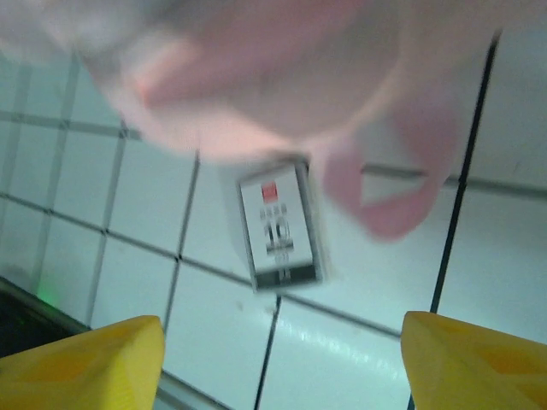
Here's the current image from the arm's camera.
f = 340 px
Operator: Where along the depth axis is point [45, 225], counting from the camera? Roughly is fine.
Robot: Roughly 0.38 m.
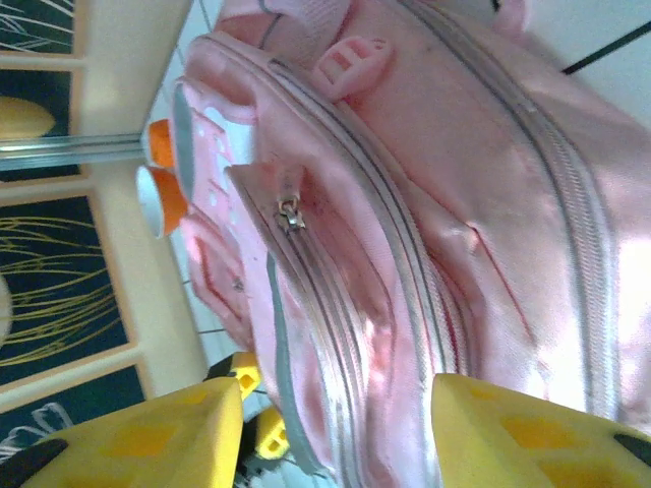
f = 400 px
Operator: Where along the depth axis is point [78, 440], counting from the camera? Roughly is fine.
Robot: Roughly 0.06 m.
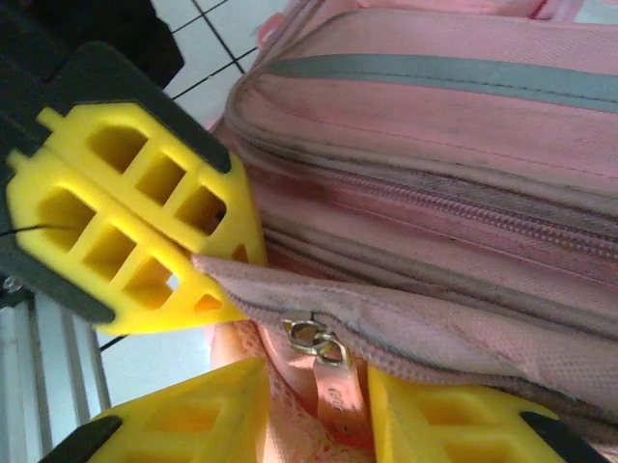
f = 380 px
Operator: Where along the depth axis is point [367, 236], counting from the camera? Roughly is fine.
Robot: Roughly 0.11 m.
